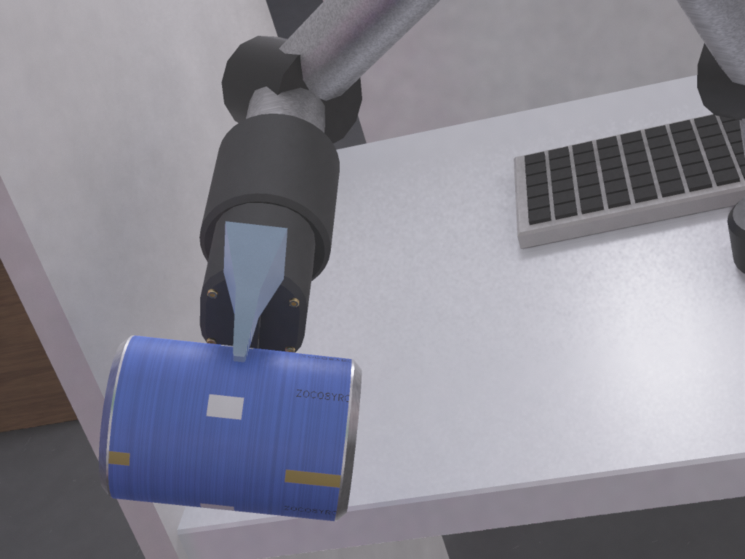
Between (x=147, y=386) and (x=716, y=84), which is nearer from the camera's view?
(x=147, y=386)

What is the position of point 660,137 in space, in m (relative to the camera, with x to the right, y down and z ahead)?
(0.220, -0.109, 0.972)

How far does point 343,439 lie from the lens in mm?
548

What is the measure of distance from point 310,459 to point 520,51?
937 millimetres

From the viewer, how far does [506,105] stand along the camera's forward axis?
144.0 centimetres

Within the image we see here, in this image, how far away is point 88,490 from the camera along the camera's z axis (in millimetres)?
2019

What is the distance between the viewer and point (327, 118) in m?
0.762

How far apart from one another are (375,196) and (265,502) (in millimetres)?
531

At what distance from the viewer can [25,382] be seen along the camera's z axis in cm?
217.7

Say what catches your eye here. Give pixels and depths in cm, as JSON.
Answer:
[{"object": "can", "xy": [230, 429], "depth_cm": 54.6}]

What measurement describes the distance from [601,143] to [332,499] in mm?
518

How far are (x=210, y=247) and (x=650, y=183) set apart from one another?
1.231ft

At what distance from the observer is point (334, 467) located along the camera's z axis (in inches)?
21.59

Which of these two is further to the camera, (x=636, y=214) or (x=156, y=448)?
(x=636, y=214)

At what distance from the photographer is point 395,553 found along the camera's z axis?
1.213 meters

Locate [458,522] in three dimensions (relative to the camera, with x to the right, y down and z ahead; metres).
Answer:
(0.048, 0.137, 0.717)

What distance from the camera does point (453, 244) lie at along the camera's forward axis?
3.126ft

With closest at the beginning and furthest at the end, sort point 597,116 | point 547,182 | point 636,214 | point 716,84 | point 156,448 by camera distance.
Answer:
1. point 156,448
2. point 716,84
3. point 636,214
4. point 547,182
5. point 597,116
